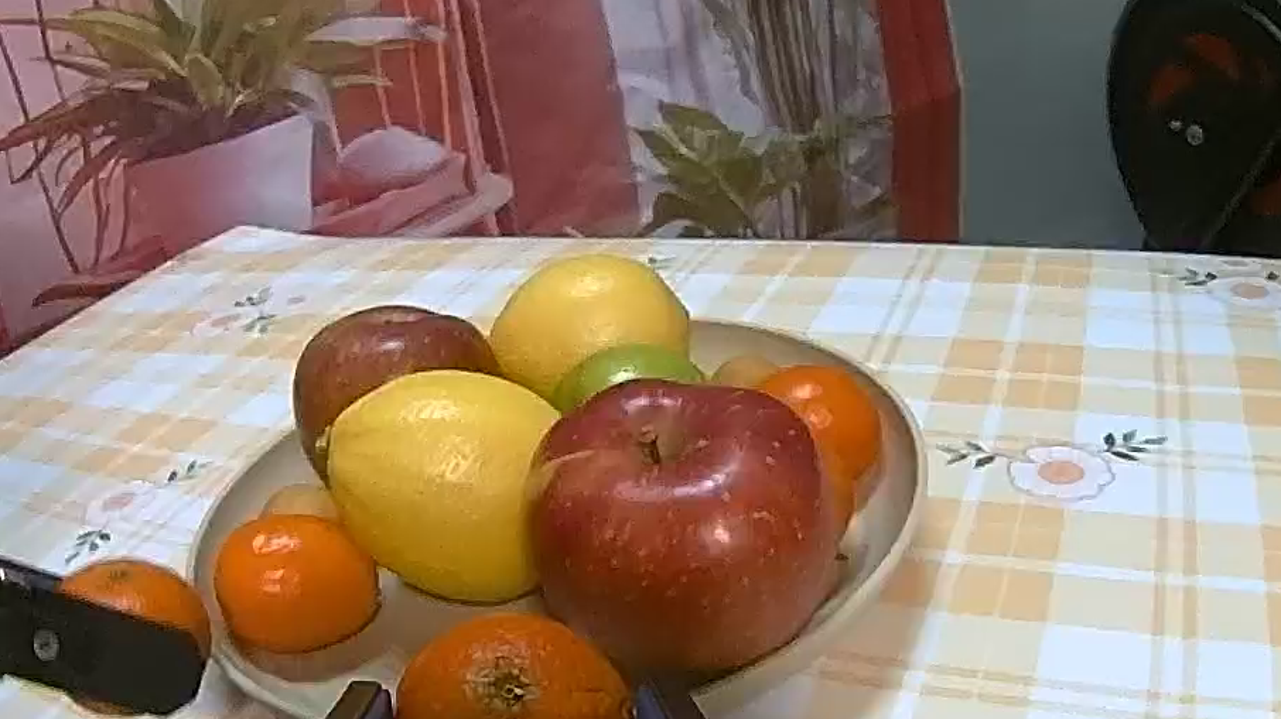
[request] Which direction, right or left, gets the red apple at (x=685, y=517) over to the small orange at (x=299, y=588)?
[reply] left
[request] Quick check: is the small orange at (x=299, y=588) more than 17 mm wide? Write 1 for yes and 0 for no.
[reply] 1
